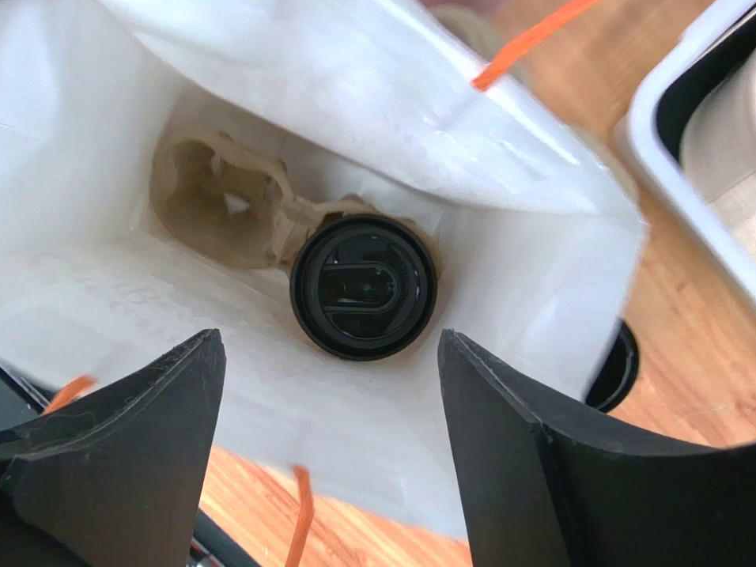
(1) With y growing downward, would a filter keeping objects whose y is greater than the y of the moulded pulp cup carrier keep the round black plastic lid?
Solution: Yes.
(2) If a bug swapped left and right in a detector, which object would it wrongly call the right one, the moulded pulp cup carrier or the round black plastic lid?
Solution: The moulded pulp cup carrier.
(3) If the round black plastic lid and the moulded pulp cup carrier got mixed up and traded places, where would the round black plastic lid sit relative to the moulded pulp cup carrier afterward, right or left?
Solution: Left.
